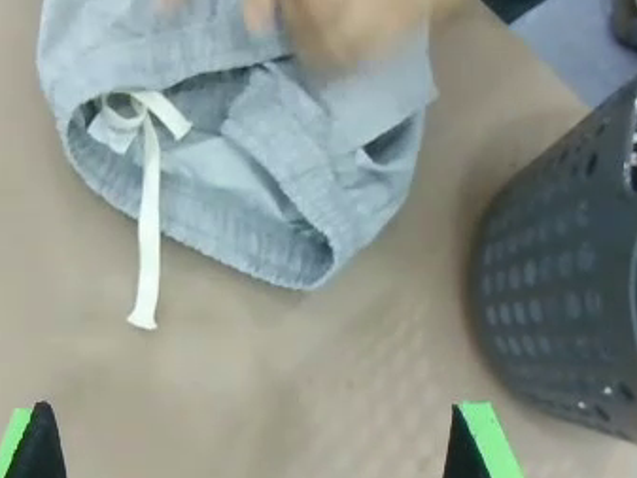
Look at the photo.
Input: How far does the spot at [121, 301] lie from the point of view of this shot? Measure in centimeters.
Output: about 42.3 cm
Input: What's the distance from my viewpoint to the spot at [265, 329]? Measure in centimeters.
Output: about 44.5 cm
Input: distance from camera to the spot at [218, 380]? Measure in centimeters.
Output: about 43.2 cm
Input: How much distance separates the camera from the spot at [397, 280]? Measure in centimeters.
Output: about 47.6 cm
Input: Next, the distance between the spot at [290, 354] and the spot at [397, 280]. Measure in centimeters.
Output: about 9.2 cm
